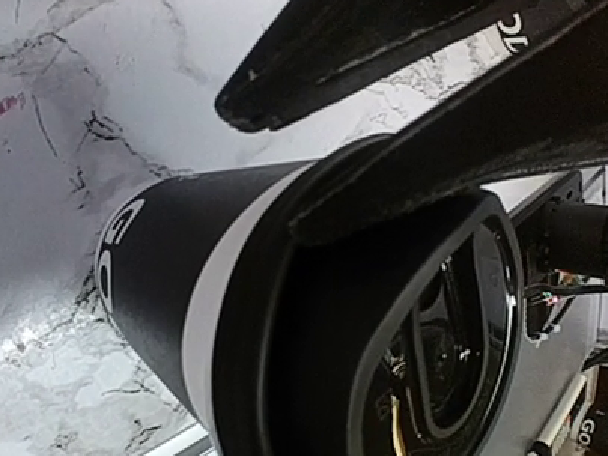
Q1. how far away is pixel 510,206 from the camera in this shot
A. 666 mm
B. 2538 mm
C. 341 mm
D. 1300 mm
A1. C.

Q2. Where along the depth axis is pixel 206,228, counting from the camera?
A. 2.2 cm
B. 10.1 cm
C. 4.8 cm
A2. B.

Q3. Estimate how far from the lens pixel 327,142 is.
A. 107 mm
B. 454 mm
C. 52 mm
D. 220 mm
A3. D.

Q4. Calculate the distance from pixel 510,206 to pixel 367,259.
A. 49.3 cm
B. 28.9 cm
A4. B.

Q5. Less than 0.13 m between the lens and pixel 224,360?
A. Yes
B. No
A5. A.

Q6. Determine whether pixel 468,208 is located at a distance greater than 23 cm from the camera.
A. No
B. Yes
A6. A.

